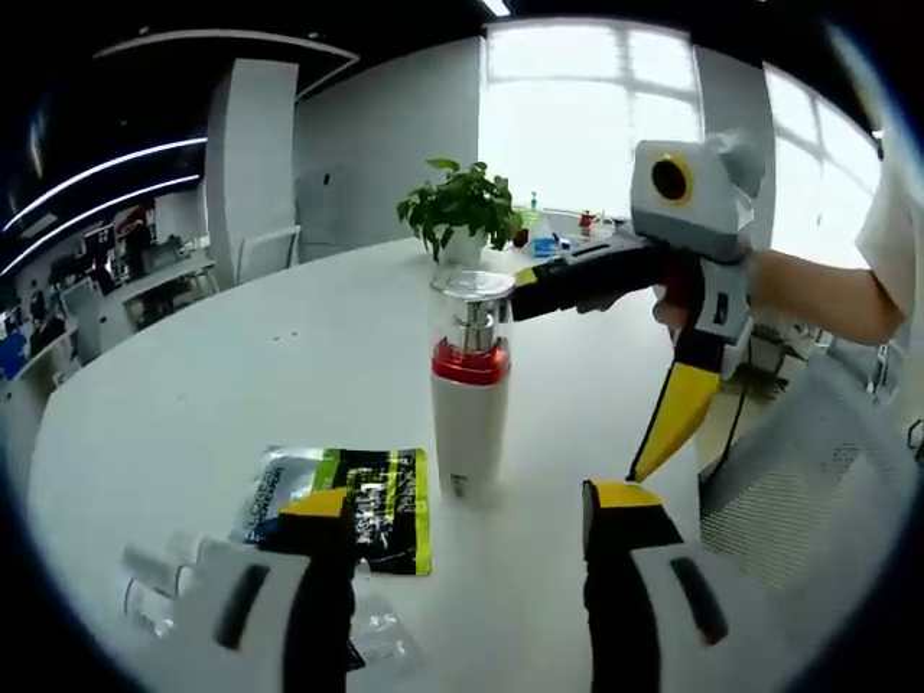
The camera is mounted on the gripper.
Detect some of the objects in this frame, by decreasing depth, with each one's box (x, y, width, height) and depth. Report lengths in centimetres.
1. clear plastic bottle: [530, 192, 29, 65], 112.2 cm
2. white chair: [235, 225, 65, 59], 95.2 cm
3. green potted plant: [397, 159, 126, 105], 81.0 cm
4. black green snack pouch: [313, 449, 119, 126], 20.8 cm

